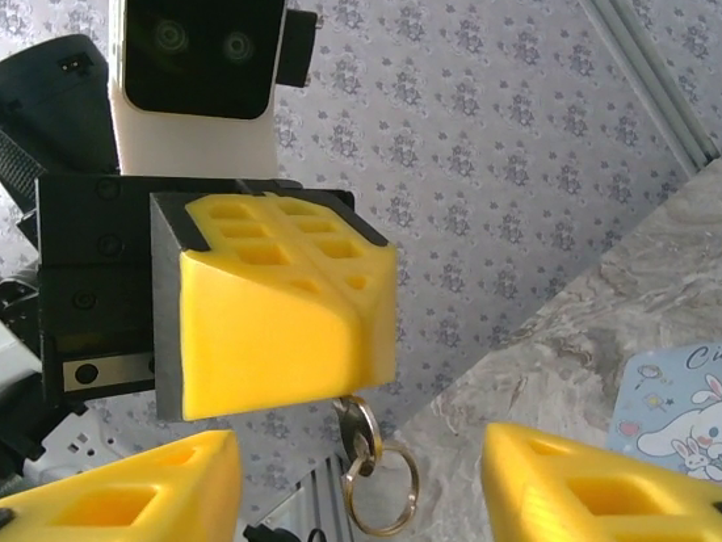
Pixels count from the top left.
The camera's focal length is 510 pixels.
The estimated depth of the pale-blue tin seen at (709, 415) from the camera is 13.6 inches.
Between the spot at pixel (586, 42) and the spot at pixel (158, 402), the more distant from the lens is the spot at pixel (586, 42).
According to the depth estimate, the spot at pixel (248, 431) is 30.7 inches from the camera.
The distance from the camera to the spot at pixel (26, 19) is 23.6 inches.
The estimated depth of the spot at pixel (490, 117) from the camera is 29.2 inches.
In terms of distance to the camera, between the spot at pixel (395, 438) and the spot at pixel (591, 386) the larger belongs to the spot at pixel (395, 438).
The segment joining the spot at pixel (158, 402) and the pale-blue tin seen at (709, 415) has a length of 14.4 inches.
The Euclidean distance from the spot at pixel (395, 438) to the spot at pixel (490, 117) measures 18.8 inches.
